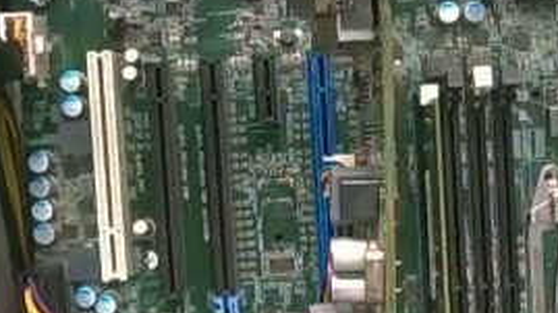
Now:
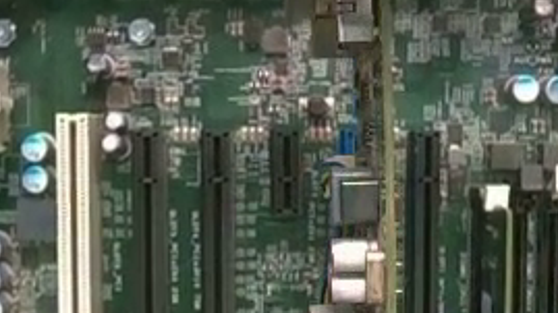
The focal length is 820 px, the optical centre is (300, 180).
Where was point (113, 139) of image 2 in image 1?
[131, 71]
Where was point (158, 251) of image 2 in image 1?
[171, 157]
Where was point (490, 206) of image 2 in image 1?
[424, 101]
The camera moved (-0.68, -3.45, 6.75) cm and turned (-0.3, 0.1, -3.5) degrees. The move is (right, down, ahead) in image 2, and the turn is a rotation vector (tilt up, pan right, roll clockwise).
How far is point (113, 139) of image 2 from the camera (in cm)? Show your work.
Same point in image 1: (131, 71)
Lens distortion: small
Corrected for the turn = (131, 71) rotated by (0.3, -0.1, 3.5) degrees = (136, 56)
Shift in y = 56 - 139 = -83 px
Pixels from centre = 56 - 180 = -124 px
Depth = (focal length × move down - pixels from centre × move ahead) / shift = (820 × (-3.45) - (-124) × 6.75) / (-83) = (-2829 - (-837)) / (-83) = -1992 / (-83) = 24.0 cm
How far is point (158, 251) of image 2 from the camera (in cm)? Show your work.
Same point in image 1: (171, 157)
Lens distortion: small
Corrected for the turn = (171, 157) rotated by (0.3, -0.1, 3.5) degrees = (171, 145)
Shift in y = 145 - 251 = -106 px
Pixels from centre = 145 - 180 = -35 px
Depth = (focal length × move down - pixels from centre × move ahead) / shift = (820 × (-3.45) - (-35) × 6.75) / (-106) = (-2829 - (-236.25)) / (-106) = -2592.75 / (-106) = 24.5 cm
